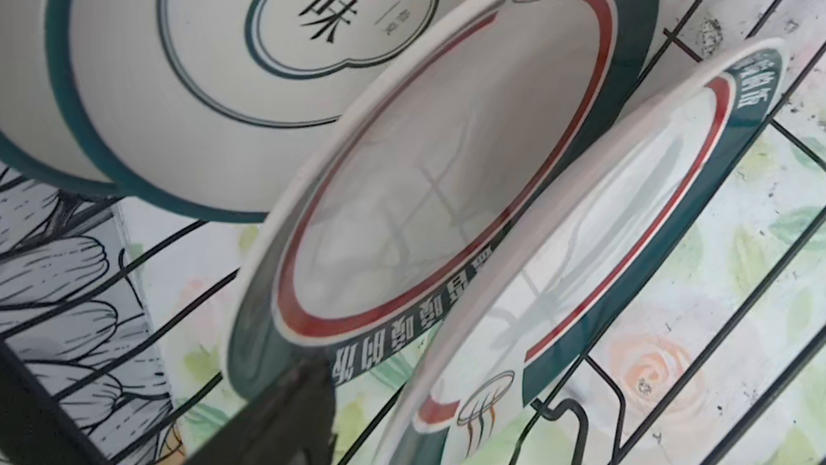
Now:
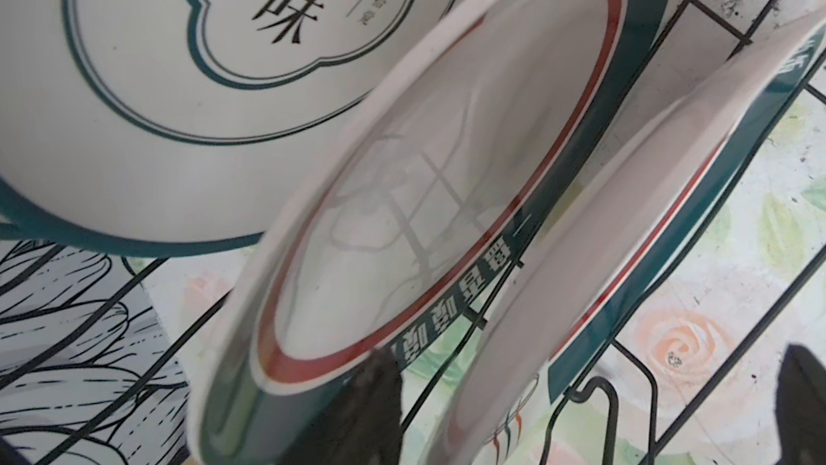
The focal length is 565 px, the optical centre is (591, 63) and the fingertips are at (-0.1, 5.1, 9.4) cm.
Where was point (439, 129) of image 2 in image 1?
[438, 145]
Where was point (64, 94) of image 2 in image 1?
[148, 64]
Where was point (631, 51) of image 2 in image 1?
[618, 83]
